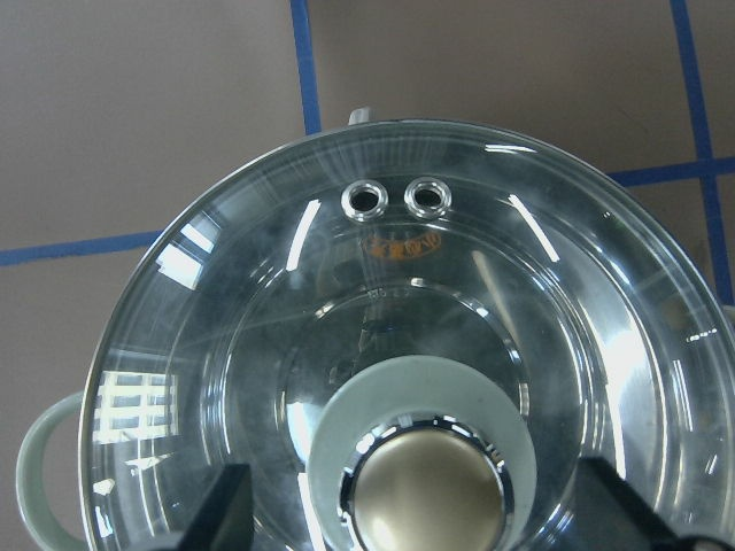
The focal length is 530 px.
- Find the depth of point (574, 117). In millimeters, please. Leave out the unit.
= 331
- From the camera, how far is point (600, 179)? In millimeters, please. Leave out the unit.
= 190
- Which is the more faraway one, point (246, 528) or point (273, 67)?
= point (273, 67)
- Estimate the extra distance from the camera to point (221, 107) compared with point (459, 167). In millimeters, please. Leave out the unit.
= 131
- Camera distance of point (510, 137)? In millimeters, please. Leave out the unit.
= 192
